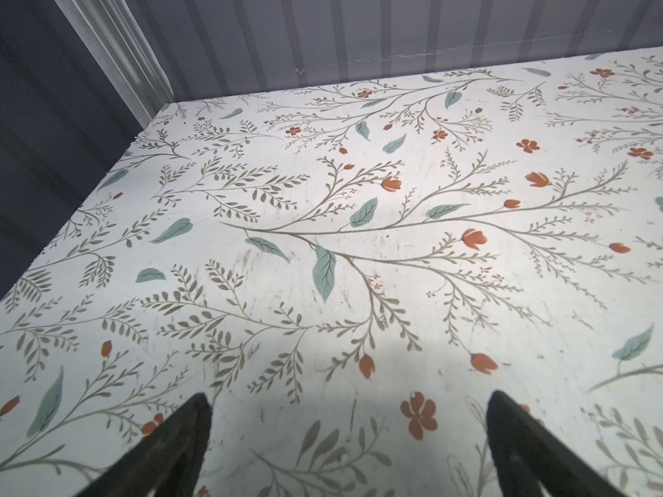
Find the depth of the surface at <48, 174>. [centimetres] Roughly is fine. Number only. 29
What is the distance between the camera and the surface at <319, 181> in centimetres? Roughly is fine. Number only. 24
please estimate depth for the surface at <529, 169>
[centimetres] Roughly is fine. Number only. 20
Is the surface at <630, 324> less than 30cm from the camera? yes
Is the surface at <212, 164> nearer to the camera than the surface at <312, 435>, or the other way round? surface at <312, 435>
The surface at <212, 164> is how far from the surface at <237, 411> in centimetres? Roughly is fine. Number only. 22
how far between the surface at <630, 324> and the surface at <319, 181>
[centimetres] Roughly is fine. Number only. 21
